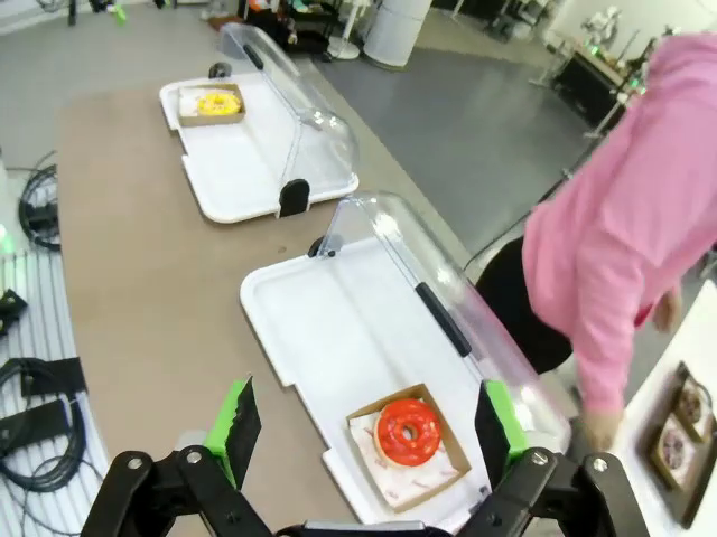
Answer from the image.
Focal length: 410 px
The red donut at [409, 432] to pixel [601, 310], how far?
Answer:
11.9 inches
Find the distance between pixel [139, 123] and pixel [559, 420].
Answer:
36.2 inches
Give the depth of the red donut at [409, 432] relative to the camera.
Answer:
20.3 inches
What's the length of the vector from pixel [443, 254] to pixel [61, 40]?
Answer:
131.9 inches
